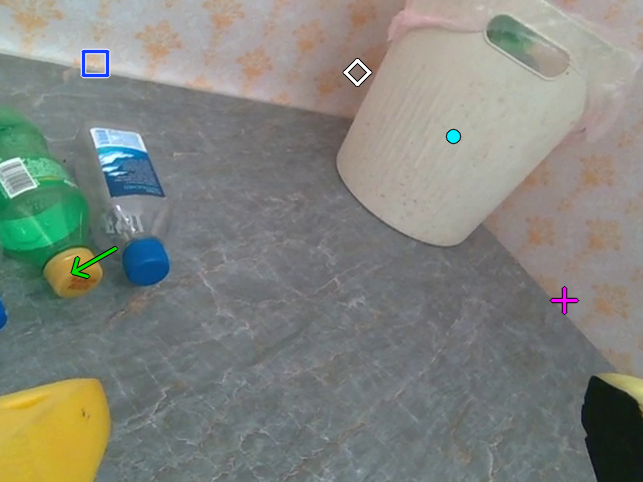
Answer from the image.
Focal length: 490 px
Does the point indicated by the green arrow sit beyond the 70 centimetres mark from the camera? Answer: No.
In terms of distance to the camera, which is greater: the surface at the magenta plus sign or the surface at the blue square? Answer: surface at the magenta plus sign
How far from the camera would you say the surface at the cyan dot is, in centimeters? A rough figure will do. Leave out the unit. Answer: 53
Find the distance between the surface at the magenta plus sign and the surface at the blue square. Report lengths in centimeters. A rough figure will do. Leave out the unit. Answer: 73
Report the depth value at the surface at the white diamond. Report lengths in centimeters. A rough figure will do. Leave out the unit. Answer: 81
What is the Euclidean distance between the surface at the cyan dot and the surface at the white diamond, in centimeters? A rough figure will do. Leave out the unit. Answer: 34
